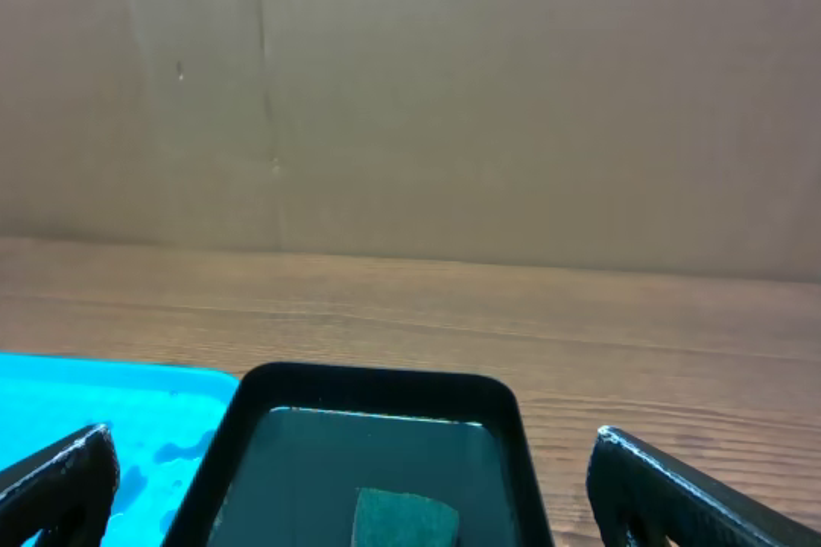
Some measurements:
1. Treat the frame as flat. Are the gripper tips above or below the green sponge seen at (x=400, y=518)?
Above
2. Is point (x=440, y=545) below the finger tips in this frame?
Yes
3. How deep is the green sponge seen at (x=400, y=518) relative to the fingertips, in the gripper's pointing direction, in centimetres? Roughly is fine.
Approximately 11 centimetres
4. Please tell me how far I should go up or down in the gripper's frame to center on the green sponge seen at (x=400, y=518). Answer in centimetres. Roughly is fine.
15 centimetres down
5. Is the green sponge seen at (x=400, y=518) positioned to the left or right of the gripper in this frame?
Right
